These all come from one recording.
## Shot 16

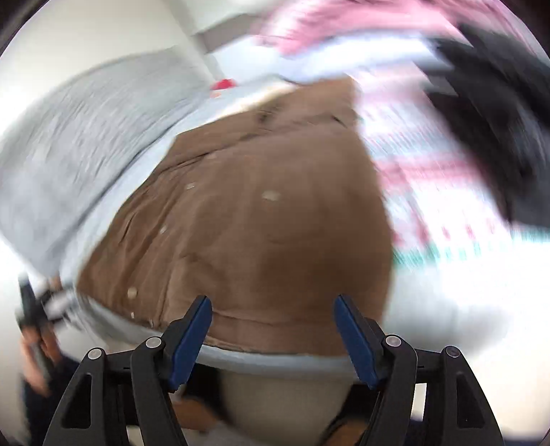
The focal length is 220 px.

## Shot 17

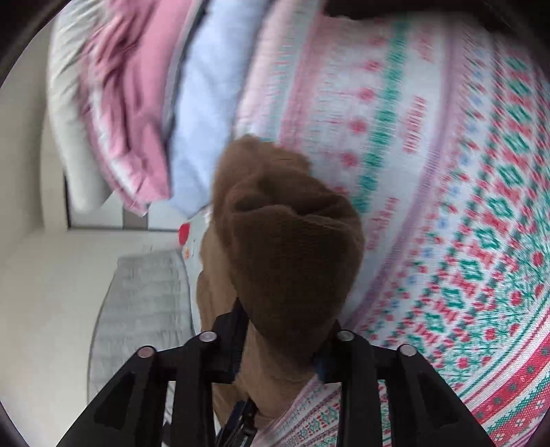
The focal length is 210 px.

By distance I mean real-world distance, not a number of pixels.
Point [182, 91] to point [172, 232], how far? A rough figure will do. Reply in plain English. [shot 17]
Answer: Going straight from point [182, 91] to point [172, 232] covers 208 cm.
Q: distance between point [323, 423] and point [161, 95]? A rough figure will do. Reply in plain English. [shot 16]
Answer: The 3D distance between point [323, 423] and point [161, 95] comes to 167 cm.
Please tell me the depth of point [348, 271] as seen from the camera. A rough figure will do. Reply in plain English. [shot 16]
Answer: From the lens, point [348, 271] is about 17 cm away.
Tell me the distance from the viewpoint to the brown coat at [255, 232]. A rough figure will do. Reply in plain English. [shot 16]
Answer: From the lens, the brown coat at [255, 232] is about 23 cm away.
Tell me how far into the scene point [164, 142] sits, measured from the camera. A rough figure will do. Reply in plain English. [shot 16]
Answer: The estimated depth of point [164, 142] from the camera is 91 cm.
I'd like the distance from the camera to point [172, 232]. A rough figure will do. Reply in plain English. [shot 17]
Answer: In camera coordinates, point [172, 232] has a depth of 210 cm.
